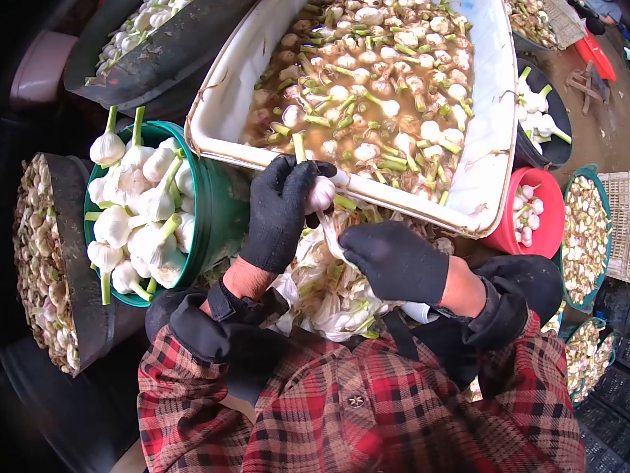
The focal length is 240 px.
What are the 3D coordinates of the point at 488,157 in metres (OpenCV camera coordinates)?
(0.276, -0.133, 0.304)

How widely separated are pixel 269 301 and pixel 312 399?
0.12 m

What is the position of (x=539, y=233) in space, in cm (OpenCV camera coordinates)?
(64.6, -1.6, 47.8)

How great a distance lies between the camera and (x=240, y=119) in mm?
409

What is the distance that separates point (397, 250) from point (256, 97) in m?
0.42

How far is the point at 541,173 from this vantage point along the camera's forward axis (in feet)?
1.41

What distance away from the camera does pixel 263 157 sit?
0.30 metres

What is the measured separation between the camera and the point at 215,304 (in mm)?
214

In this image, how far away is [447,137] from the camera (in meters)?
0.41

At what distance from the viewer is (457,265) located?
0.700ft

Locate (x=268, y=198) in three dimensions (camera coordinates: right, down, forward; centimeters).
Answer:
(-4.2, -3.5, 21.5)

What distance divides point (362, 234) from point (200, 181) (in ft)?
0.76

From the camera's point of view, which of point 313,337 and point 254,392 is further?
point 313,337

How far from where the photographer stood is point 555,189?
0.40 m

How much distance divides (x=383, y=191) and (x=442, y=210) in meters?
0.09

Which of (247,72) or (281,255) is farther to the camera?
(247,72)

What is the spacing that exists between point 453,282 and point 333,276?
0.20m

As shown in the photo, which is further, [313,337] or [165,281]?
[313,337]

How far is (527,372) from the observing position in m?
0.12

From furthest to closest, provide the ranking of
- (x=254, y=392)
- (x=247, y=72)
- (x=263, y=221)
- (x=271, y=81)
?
1. (x=271, y=81)
2. (x=247, y=72)
3. (x=254, y=392)
4. (x=263, y=221)

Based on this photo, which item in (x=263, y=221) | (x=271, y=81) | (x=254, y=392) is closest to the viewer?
(x=263, y=221)

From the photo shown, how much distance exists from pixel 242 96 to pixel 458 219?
419mm

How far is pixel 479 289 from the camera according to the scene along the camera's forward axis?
0.668 feet
